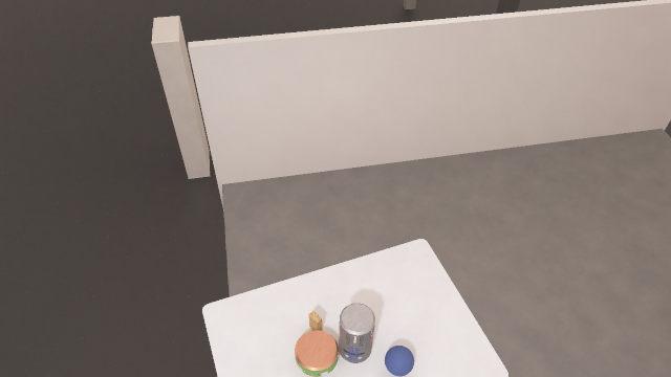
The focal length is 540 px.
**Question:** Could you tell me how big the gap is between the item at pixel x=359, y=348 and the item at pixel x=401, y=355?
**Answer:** 30 mm

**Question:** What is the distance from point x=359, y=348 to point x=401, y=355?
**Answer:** 80 mm

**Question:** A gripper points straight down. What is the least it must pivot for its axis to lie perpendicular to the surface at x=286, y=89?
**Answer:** 90°

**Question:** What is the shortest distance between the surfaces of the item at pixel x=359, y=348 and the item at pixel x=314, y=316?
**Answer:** 43 mm

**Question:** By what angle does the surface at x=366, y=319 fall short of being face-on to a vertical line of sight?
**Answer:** 1°

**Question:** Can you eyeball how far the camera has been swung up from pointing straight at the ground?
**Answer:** 43°

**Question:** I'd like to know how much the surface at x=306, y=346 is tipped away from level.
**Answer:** 0°

